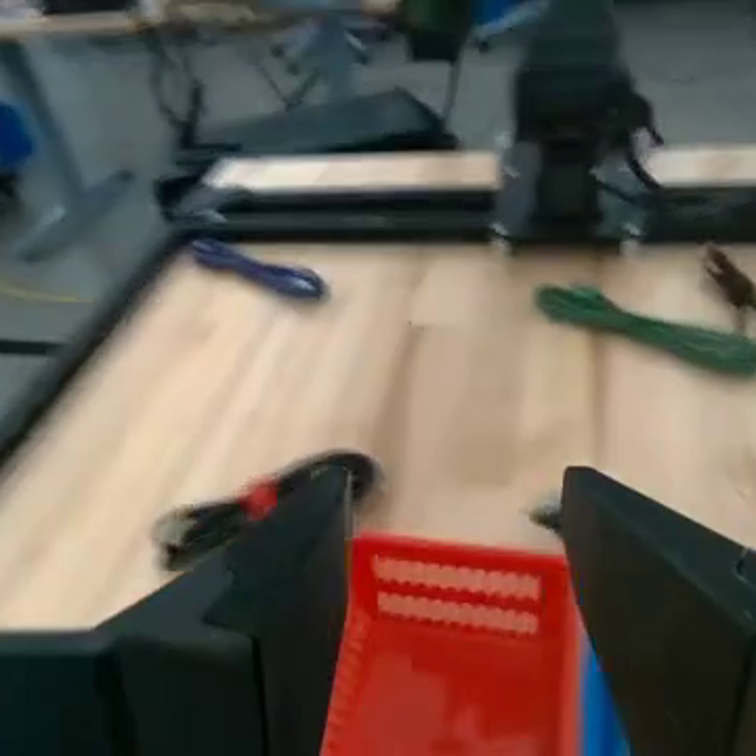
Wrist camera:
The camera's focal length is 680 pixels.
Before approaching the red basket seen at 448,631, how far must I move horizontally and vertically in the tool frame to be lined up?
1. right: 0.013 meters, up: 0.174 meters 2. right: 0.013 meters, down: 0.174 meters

2

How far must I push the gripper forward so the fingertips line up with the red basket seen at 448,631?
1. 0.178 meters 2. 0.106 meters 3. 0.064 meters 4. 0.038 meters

1

